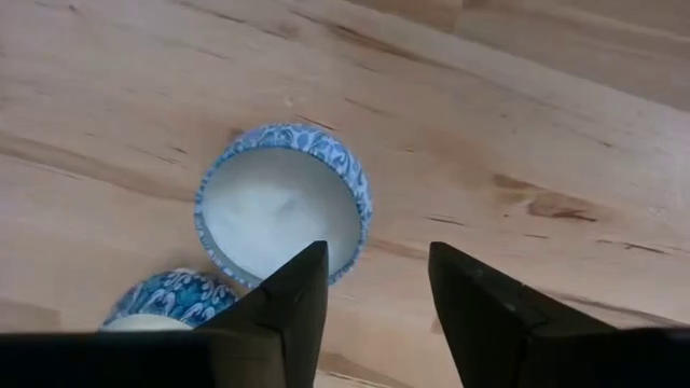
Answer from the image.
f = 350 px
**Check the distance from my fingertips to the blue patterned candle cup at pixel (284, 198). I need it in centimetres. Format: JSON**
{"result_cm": 4.2}

